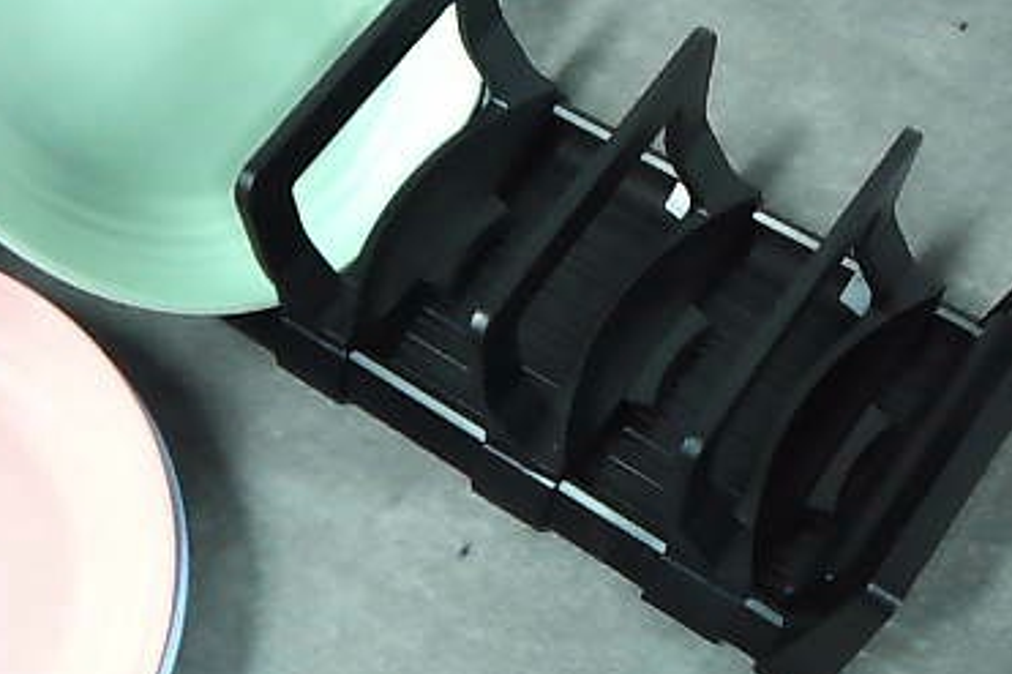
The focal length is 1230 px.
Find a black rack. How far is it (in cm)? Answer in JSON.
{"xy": [653, 435], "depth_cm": 33.8}
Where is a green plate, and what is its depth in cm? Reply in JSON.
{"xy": [77, 25], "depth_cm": 31.4}
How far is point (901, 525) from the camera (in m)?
0.257
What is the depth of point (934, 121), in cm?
38.7
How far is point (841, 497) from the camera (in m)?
0.320
